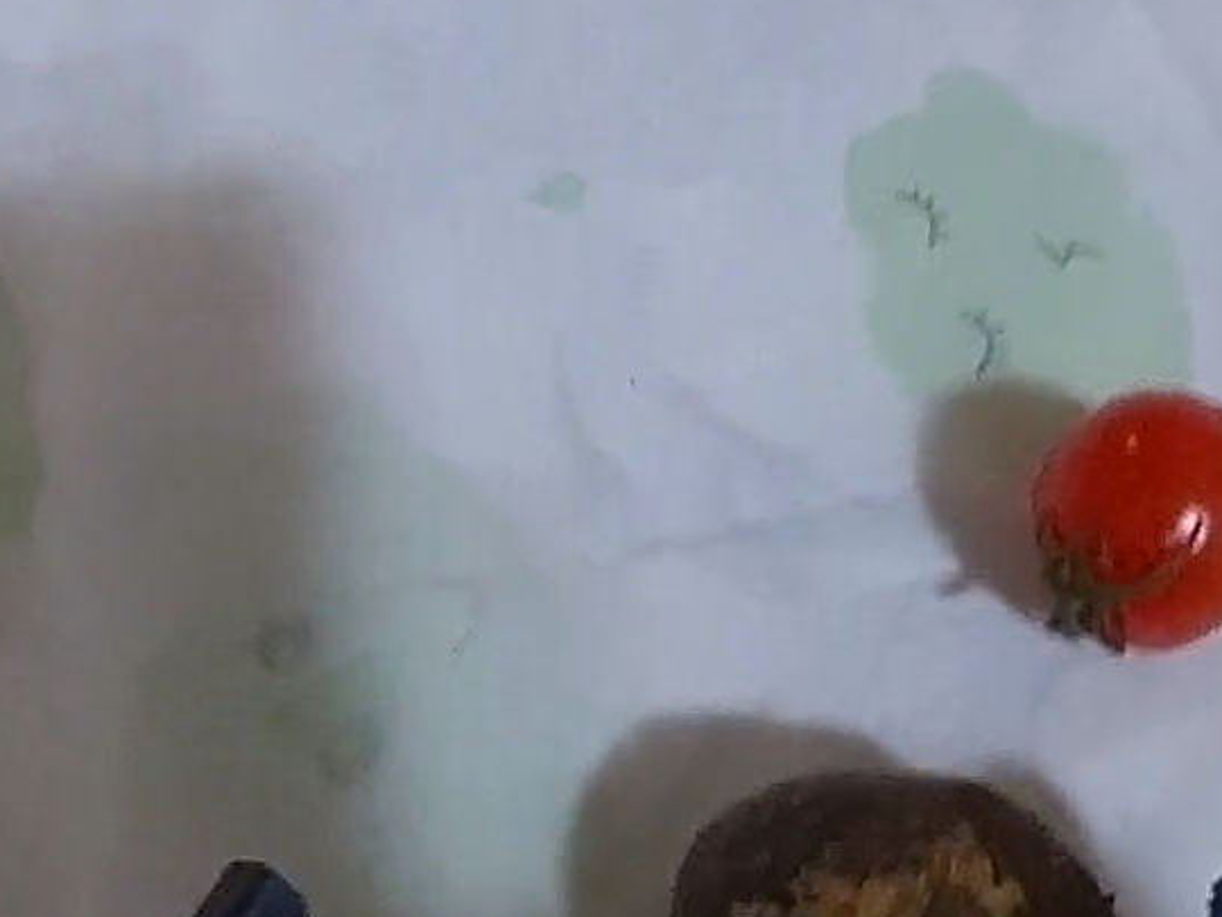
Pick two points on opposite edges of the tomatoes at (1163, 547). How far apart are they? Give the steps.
True size ≈ 2.7 cm
Endpoints: (1125, 394), (1188, 646)
Size in the image = √((1188 − 1125)² + (646 − 394)²) = 260 px
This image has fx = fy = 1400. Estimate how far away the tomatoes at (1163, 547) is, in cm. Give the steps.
Distance from the camera = focal length × true size / size in the image = 1400 × 2.7 / 260 = 14.5 cm
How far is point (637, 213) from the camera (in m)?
0.18
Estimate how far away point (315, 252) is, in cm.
17.2
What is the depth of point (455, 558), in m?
0.15
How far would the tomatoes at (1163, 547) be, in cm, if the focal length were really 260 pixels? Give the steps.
Distance from the camera = focal length × true size / size in the image = 260 × 2.7 / 260 = 2.7 cm
